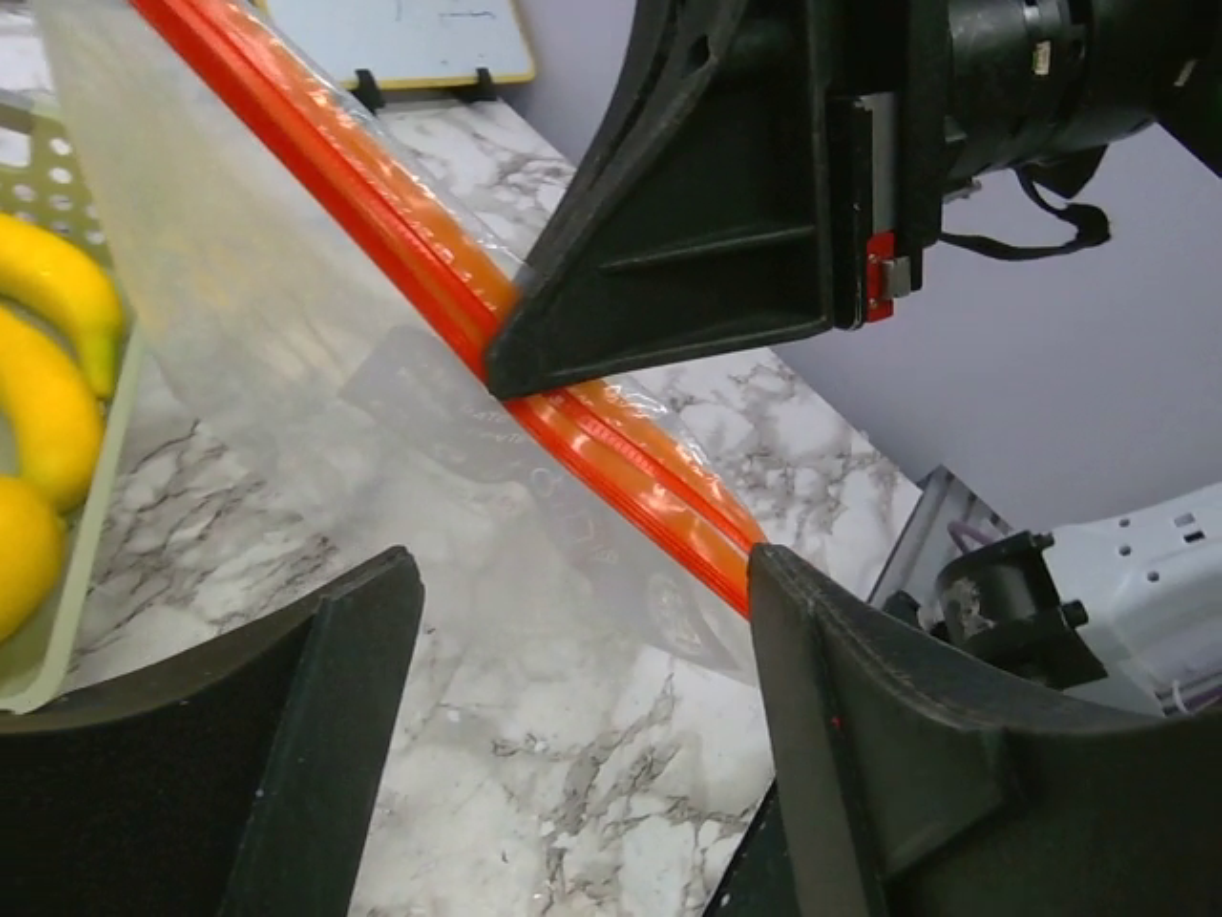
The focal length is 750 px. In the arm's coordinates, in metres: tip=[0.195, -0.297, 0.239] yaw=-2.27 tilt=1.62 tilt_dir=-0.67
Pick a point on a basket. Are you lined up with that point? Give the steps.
Basket: pixel (44, 191)
Going straight down, the gripper lands at: (330, 863)
Gap right in the image ≈ -0.216 m
Gap up in the image ≈ 0.259 m
Image right, in the arm's axes = (cos(yaw), sin(yaw)) = (cos(-2.27), sin(-2.27)) = (-0.644, -0.765)
Image up, in the arm's axes = (-sin(yaw), cos(yaw)) = (0.765, -0.644)
Move = gap right * image right + gap up * image up = -0.216 * (-0.644, -0.765) + 0.259 * (0.765, -0.644) = (0.337, -0.002) m
Goal = tip + move = (0.195, -0.297) + (0.337, -0.002) = (0.532, -0.299) m
Length of the move = sqrt(0.337^2 + (-0.002)^2) = 0.337 m
Lined up (within 0.02 m)? 0.337 >= 0.02, so no
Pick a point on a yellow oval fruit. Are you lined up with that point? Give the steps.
Yellow oval fruit: pixel (48, 276)
Going straight down, the gripper lands at: (330, 863)
Gap right in the image ≈ -0.195 m
Gap up in the image ≈ 0.215 m
Image right, in the arm's axes = (cos(yaw), sin(yaw)) = (cos(-2.27), sin(-2.27)) = (-0.644, -0.765)
Image up, in the arm's axes = (-sin(yaw), cos(yaw)) = (0.765, -0.644)
Move = gap right * image right + gap up * image up = -0.195 * (-0.644, -0.765) + 0.215 * (0.765, -0.644) = (0.290, 0.011) m
Goal = tip + move = (0.195, -0.297) + (0.290, 0.011) = (0.485, -0.286) m
Length of the move = sqrt(0.290^2 + 0.011^2) = 0.290 m
Lined up (within 0.02 m)? 0.290 >= 0.02, so no
